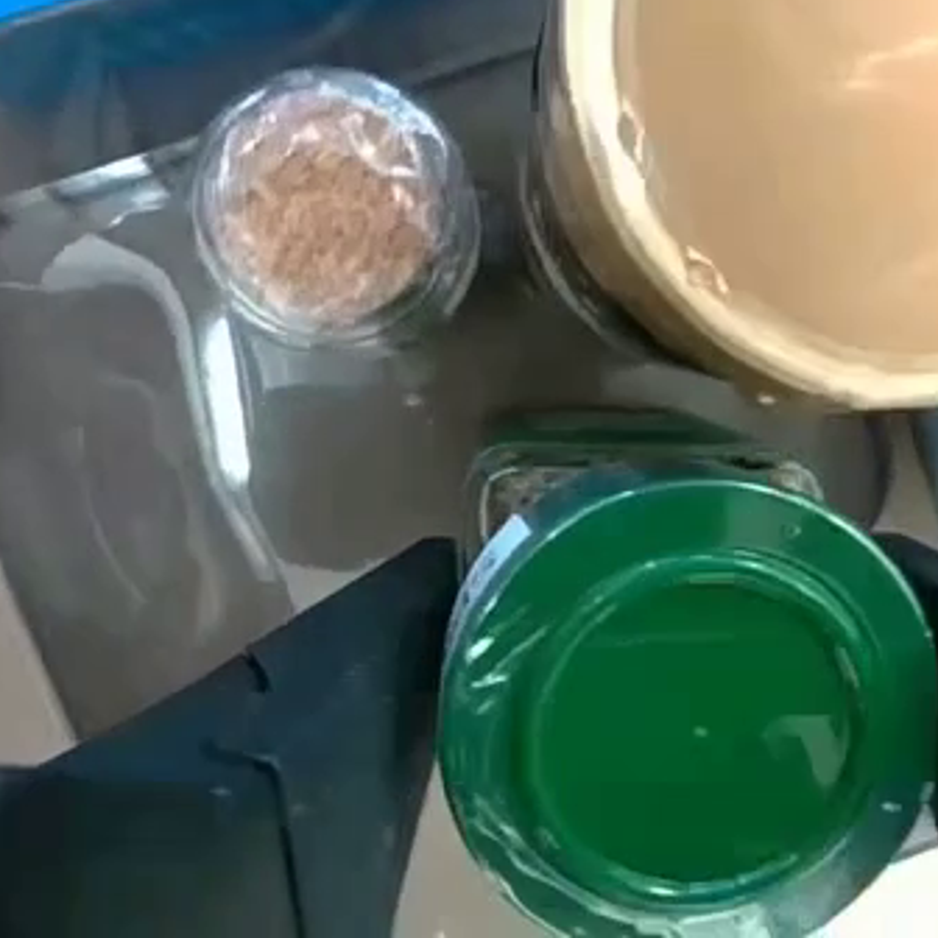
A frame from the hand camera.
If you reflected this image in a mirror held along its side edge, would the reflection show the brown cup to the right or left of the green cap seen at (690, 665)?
left
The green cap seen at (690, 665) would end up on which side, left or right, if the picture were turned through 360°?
right
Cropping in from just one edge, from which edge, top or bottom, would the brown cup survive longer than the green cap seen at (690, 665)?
bottom
